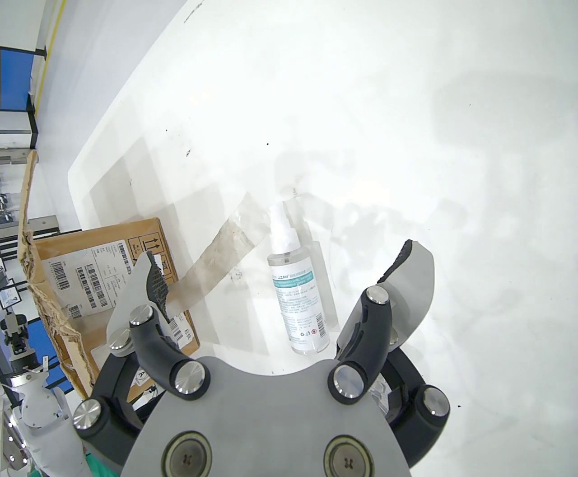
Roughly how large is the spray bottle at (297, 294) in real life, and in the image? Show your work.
Physical span ~ 13.9 cm
Opposite edges: (275, 204), (312, 353)
Span in pixels = sqrt((312 - 275)**2 + (353 - 204)**2) = 154 px
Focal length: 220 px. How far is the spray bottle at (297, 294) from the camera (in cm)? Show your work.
Depth = focal length * physical span / span in pixels = 220 * 13.9 / 154 = 19.9 cm
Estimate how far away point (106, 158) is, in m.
0.40
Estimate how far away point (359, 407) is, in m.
0.05
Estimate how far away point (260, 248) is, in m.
0.24
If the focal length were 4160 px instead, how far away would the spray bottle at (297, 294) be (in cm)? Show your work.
Depth = focal length * physical span / span in pixels = 4160 * 13.9 / 154 = 375.5 cm
